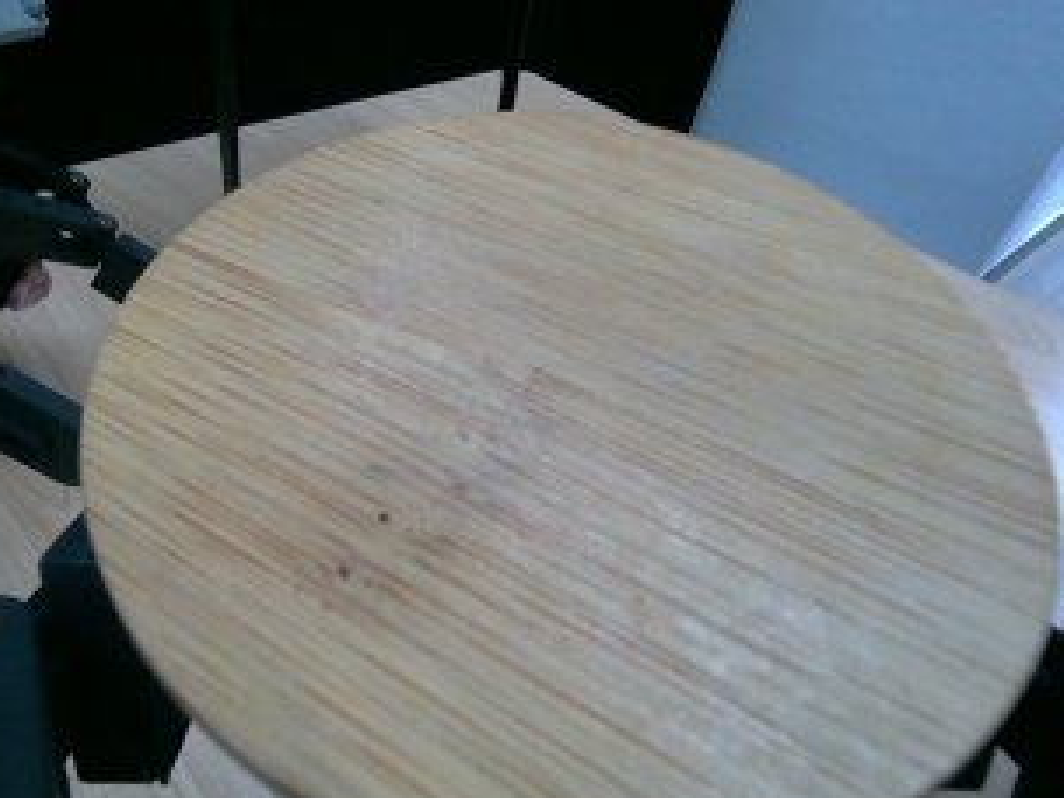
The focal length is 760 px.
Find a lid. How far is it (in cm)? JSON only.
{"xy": [565, 474], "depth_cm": 6.5}
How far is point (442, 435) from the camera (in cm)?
6.8
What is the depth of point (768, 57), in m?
1.663
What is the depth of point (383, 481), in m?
0.065
